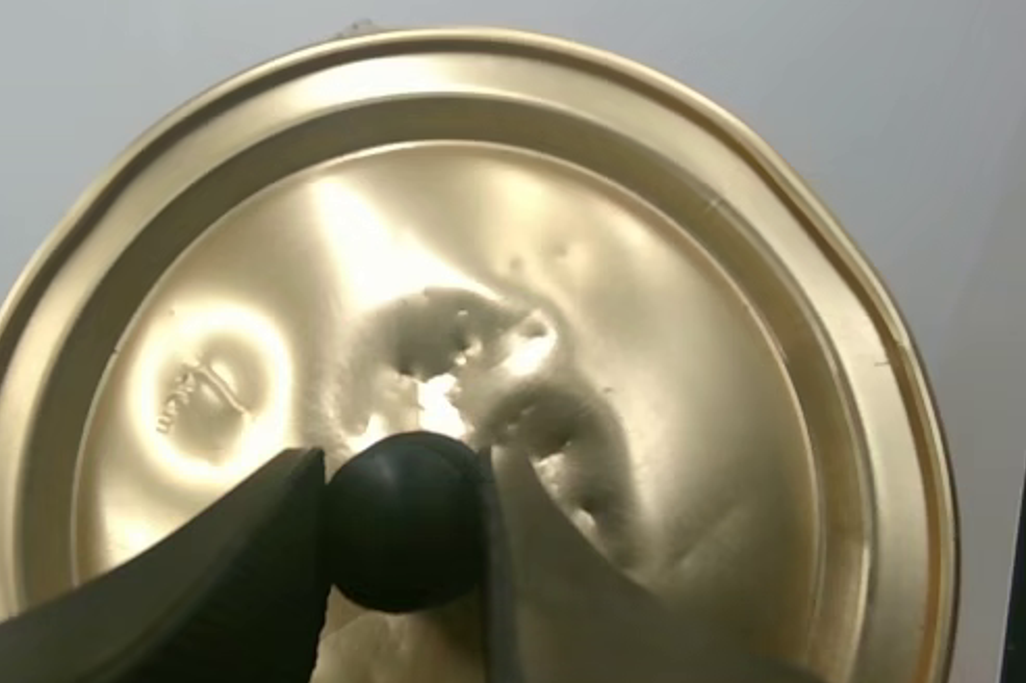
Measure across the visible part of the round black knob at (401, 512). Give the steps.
Physical size ≈ 2.5 cm
Edges: (398, 436), (406, 611)
Size in pixels = √((406 - 398)² + (611 - 436)²) = 175 px
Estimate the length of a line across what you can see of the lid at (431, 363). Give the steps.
Physical size ≈ 15.8 cm
Edges: (10, 299), (942, 441)
Size in pixels = √((942 - 10)² + (441 - 299)²) = 943 px
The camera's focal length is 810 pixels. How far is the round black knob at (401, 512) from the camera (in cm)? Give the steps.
Distance from the camera = focal length × physical size / size in pixels = 810 × 2.5 / 175 = 11.6 cm
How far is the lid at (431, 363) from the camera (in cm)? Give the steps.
Distance from the camera = focal length × physical size / size in pixels = 810 × 15.8 / 943 = 13.6 cm
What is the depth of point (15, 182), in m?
0.402
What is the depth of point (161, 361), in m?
0.147
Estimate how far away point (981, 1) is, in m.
0.448
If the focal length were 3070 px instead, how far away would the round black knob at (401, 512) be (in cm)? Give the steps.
Distance from the camera = focal length × physical size / size in pixels = 3070 × 2.5 / 175 = 43.9 cm
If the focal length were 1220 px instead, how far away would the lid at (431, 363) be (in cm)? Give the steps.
Distance from the camera = focal length × physical size / size in pixels = 1220 × 15.8 / 943 = 20.4 cm
